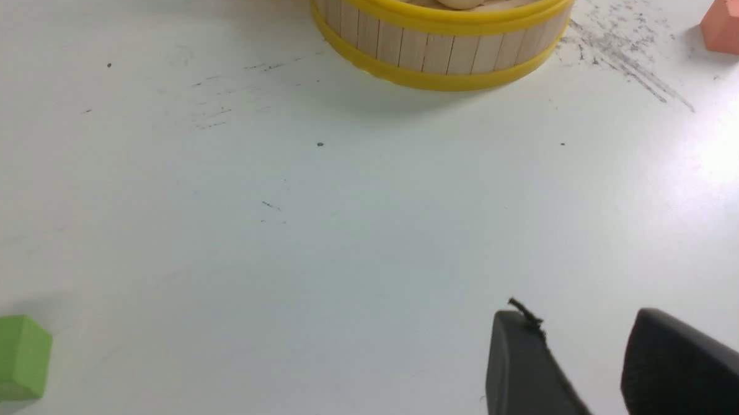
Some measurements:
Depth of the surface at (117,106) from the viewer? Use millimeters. Looks like 407 mm.
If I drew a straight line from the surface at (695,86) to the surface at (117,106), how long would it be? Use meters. 0.443 m or so.
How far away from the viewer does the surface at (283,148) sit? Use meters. About 0.394 m from the camera.
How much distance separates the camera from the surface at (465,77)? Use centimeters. Estimated at 41.8 cm.
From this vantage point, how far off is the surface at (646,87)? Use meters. 0.445 m.
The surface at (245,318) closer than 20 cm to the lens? no
